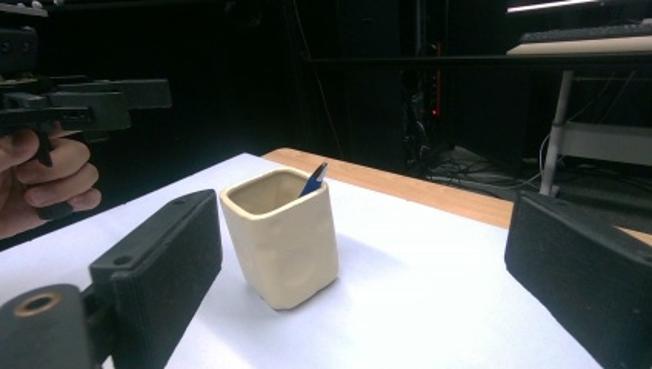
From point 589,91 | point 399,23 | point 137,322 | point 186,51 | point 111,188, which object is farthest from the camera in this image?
point 589,91

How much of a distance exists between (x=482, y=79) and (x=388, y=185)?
4.966 ft

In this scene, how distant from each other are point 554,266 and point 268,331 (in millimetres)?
270

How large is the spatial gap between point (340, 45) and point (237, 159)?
1060mm

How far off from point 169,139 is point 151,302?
1.395 metres

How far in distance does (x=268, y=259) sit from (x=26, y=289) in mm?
318

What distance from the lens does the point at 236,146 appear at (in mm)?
1559

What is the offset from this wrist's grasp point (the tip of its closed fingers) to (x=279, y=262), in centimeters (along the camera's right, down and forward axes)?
(-4.9, 5.9, 17.1)

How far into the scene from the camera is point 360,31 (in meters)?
1.516

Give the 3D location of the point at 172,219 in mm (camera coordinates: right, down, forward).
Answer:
(-37, 8, 81)

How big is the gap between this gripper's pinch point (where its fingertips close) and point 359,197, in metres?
0.389

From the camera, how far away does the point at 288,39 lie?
154.8cm

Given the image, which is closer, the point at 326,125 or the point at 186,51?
the point at 186,51

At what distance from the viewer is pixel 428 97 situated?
213.7 centimetres

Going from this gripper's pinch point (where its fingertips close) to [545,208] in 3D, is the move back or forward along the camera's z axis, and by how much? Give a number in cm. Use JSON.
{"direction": "back", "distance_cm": 4.1}

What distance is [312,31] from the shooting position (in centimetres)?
158.5

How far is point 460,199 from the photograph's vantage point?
492 millimetres

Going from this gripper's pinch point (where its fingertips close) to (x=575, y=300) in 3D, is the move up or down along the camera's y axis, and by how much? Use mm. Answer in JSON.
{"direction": "down", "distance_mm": 17}

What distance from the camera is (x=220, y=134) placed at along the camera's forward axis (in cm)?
148.2

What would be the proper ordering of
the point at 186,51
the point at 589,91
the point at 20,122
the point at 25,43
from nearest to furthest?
the point at 20,122 < the point at 25,43 < the point at 186,51 < the point at 589,91

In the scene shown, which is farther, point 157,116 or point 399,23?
point 399,23

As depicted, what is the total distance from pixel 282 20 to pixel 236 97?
0.414 metres

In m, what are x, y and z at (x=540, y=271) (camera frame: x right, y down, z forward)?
(0.049, 0.020, 0.076)

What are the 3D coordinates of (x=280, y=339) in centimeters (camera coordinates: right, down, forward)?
(-3.9, 13.4, 28.7)

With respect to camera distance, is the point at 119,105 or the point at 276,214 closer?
the point at 119,105

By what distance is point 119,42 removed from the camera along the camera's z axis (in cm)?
111.8

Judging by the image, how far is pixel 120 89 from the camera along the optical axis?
29.6 cm
